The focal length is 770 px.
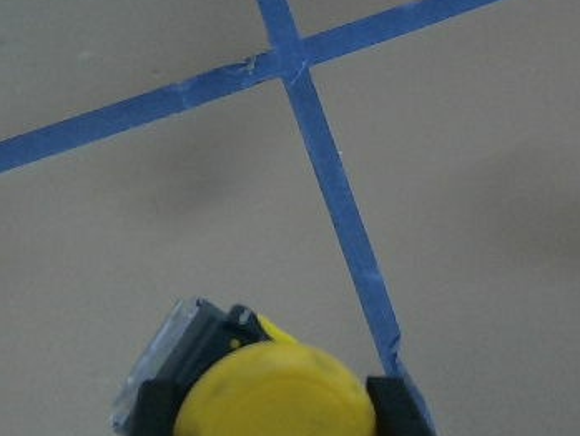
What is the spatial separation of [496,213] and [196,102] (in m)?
0.112

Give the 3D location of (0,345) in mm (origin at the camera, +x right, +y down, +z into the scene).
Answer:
(-98, 43, 259)

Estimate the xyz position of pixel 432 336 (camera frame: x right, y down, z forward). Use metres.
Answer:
(0.049, 0.041, 0.281)

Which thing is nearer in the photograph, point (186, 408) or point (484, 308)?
point (186, 408)

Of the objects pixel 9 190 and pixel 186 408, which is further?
pixel 9 190

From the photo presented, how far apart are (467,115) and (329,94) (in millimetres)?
49

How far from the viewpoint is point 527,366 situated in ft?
0.939

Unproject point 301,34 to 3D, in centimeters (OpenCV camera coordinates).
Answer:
(0.4, -6.4, 26.5)

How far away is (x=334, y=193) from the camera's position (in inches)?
10.69

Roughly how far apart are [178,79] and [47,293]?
0.086m

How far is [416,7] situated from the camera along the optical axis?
0.270 meters

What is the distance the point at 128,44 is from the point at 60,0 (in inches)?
1.08

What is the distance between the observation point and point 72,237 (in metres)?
0.259

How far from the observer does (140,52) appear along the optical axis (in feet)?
0.844

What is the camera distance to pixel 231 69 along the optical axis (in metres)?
0.262

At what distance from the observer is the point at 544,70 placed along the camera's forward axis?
278 millimetres

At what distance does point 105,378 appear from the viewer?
26.5 centimetres

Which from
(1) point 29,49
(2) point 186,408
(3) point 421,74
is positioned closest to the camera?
(2) point 186,408

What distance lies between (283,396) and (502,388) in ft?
0.529

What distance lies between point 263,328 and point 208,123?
8.8 centimetres

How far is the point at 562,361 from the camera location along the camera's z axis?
0.288 metres

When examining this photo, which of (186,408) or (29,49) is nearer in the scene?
(186,408)

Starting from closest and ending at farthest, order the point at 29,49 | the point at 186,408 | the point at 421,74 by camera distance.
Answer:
1. the point at 186,408
2. the point at 29,49
3. the point at 421,74
